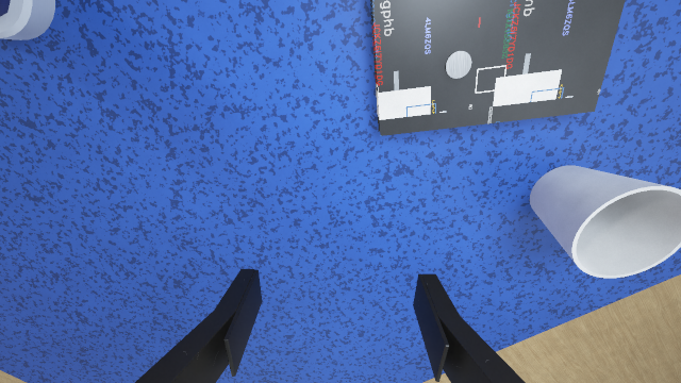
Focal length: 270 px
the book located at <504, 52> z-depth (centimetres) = 20.2
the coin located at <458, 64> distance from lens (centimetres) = 20.5
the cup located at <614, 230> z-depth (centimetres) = 24.0
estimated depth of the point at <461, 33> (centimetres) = 19.8
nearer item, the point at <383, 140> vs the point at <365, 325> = point at <383, 140>
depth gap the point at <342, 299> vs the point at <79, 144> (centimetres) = 8.0
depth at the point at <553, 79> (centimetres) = 20.9
